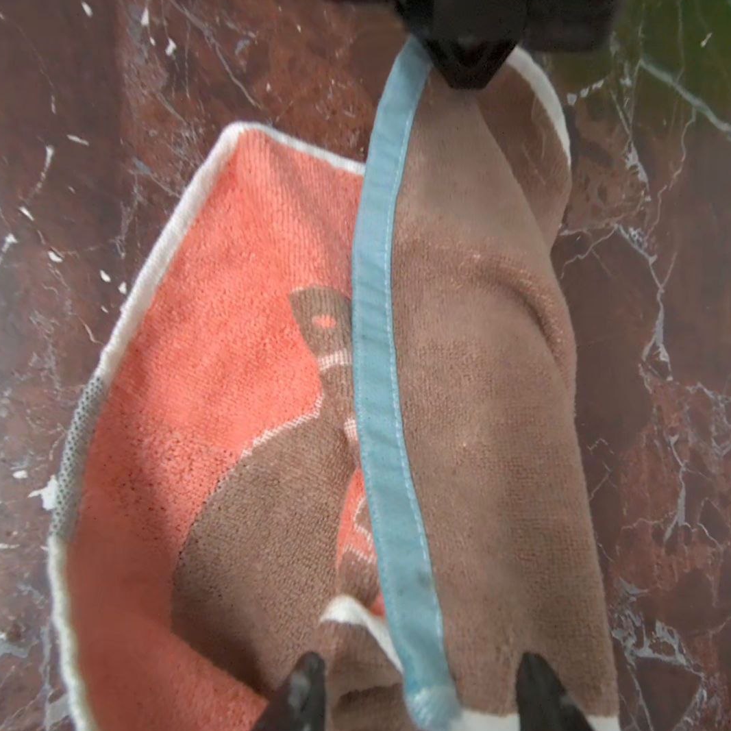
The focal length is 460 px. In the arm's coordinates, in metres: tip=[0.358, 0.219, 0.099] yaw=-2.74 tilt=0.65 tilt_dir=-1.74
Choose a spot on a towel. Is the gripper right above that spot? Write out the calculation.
Towel: pixel (320, 478)
Going straight down, the gripper lands at: (338, 587)
Error right in the image ≈ -0.005 m
Error up in the image ≈ 0.032 m
Image right, in the arm's axes = (cos(yaw), sin(yaw)) = (cos(-2.74), sin(-2.74)) = (-0.920, -0.391)
Image up, in the arm's axes = (-sin(yaw), cos(yaw)) = (0.391, -0.920)
Move = error right · image right + error up · image up = -0.005 · (-0.920, -0.391) + 0.032 · (0.391, -0.920) = (0.017, -0.027) m
New position = tip + move = (0.358, 0.219) + (0.017, -0.027) = (0.375, 0.192) m
Distance to move = √(0.017² + (-0.027)²) = 0.032 m
Lined up (within 0.02 m)? 0.032 ≥ 0.02, so no
